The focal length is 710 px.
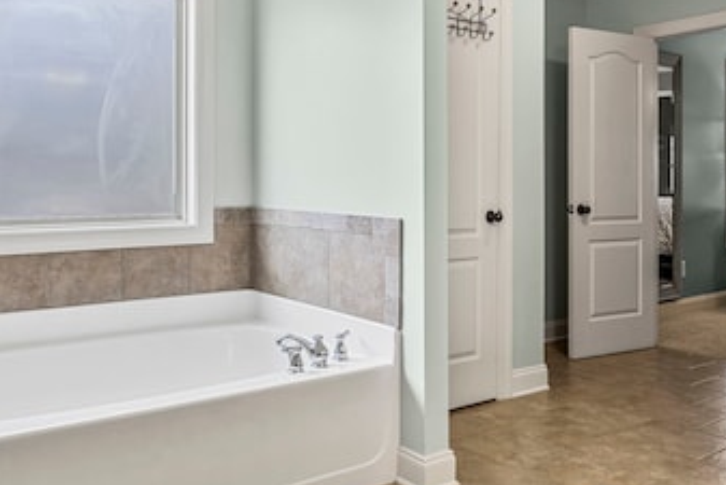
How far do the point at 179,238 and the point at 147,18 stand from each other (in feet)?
3.69

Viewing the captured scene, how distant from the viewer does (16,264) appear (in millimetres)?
2896

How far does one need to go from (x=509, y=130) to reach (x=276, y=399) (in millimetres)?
2129

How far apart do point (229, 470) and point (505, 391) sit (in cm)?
201

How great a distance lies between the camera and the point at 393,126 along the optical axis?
9.39 ft

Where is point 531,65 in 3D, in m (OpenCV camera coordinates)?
(0.92, -1.01, 4.14)

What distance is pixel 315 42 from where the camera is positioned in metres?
3.21

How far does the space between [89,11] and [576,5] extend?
3.79 m

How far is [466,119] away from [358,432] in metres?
1.75

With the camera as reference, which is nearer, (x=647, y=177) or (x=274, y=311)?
(x=274, y=311)

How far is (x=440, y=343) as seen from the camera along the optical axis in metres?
2.89

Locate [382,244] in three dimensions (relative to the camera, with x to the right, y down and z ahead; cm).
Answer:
(7, 0, 294)

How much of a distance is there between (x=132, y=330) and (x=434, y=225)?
4.92ft

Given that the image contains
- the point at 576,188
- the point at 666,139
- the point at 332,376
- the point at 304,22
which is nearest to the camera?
the point at 332,376

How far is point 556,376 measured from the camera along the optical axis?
457 cm

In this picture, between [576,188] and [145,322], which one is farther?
[576,188]

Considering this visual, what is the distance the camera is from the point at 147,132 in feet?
11.2

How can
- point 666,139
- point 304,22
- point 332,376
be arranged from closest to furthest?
1. point 332,376
2. point 304,22
3. point 666,139

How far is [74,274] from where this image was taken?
3.08 metres

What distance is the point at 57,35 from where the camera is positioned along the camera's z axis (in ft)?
10.0

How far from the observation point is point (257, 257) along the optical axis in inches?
145

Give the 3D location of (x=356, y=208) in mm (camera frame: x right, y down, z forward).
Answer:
(-39, -152, 3056)

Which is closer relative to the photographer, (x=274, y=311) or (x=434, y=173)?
(x=434, y=173)
